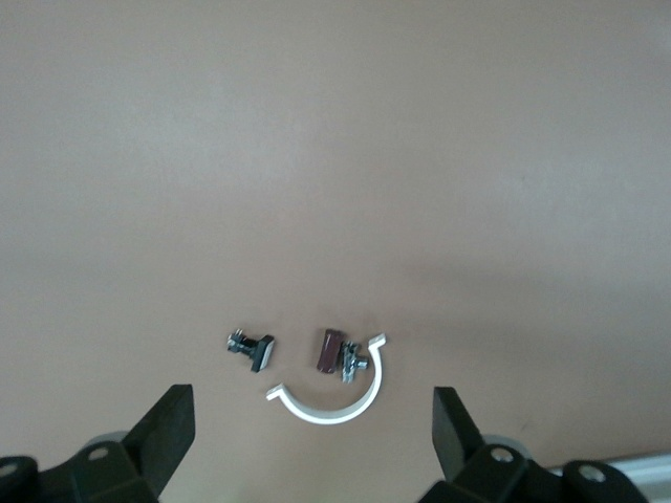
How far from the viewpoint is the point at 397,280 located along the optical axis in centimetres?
59.9

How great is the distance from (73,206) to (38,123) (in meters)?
0.124

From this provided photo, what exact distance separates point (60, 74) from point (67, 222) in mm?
205

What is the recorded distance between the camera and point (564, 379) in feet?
2.034

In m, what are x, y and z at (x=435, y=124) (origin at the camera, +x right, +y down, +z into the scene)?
(0.135, -0.184, 0.566)

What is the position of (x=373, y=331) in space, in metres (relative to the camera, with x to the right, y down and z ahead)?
(0.052, 0.114, 0.610)

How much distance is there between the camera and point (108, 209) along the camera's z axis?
0.586m

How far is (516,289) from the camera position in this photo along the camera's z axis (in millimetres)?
599

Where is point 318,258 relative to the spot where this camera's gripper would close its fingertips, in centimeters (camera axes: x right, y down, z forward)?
(-2.0, -5.9, 43.0)

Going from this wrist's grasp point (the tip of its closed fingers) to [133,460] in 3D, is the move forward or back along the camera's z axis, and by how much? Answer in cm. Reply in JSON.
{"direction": "back", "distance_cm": 5.4}

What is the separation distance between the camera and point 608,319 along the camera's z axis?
0.606 meters

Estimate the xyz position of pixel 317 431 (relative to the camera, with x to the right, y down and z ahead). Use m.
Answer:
(-0.034, 0.275, 0.634)

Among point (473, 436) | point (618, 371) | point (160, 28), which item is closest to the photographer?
point (473, 436)

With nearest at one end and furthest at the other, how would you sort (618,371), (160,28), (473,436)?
(473,436), (160,28), (618,371)

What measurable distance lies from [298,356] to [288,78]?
15.86 inches

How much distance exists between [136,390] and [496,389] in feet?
1.825

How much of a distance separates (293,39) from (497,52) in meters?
0.280

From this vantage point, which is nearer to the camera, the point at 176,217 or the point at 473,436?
the point at 473,436

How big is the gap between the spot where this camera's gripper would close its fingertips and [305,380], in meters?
0.478

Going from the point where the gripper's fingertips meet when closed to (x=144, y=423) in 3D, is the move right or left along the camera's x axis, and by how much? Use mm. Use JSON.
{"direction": "left", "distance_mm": 48}

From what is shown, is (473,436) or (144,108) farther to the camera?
(144,108)

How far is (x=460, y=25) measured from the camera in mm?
547

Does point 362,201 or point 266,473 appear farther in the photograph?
point 266,473

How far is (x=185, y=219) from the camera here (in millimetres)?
587

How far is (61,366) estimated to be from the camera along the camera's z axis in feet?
2.038

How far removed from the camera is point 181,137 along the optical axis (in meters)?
0.570

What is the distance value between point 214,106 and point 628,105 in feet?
1.892
